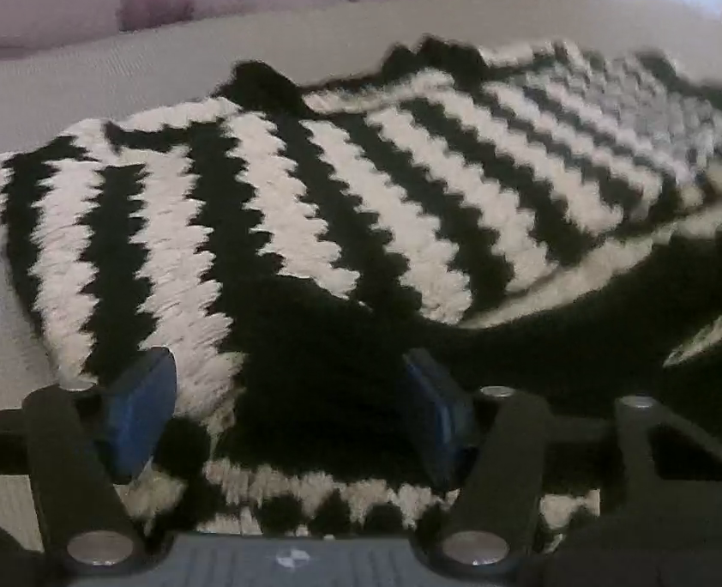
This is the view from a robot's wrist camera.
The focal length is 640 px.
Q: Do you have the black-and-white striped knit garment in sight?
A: yes
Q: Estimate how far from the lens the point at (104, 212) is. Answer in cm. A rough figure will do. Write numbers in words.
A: twenty-two centimetres
